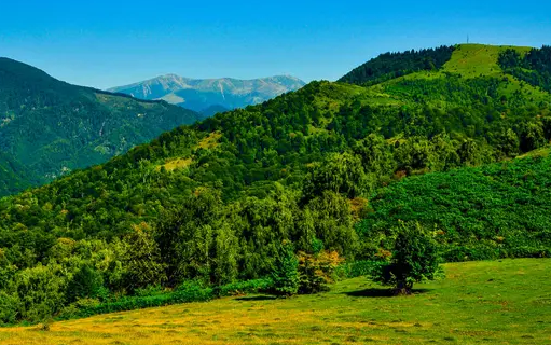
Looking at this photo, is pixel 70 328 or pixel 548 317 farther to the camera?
pixel 70 328

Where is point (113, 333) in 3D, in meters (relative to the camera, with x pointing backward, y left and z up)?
(-47.45, 14.30, -14.30)

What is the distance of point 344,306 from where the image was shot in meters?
66.8

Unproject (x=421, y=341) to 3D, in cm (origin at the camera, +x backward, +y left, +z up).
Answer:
(-4136, -1141, -1325)

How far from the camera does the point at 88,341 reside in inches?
1613

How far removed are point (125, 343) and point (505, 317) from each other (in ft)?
115

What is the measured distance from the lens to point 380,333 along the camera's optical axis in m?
46.6

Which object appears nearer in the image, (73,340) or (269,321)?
(73,340)

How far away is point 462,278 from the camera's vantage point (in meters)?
78.2

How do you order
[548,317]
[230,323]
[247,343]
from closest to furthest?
1. [247,343]
2. [548,317]
3. [230,323]

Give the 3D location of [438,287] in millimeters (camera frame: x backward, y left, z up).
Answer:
(-74068, -22834, -16135)

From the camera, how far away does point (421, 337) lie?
142ft

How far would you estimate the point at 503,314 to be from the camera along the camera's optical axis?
5251cm

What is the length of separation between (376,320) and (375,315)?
3.48 meters

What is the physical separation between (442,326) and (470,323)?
8.84 feet

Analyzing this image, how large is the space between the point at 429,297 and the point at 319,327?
73.7ft

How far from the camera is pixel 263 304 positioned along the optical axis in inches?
2989

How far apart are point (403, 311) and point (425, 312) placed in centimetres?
262

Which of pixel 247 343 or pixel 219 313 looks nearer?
pixel 247 343

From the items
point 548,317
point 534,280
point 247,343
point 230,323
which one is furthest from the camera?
point 534,280

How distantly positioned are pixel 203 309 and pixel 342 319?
2688 cm

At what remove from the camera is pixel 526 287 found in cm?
6642

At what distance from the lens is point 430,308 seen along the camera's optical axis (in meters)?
59.7
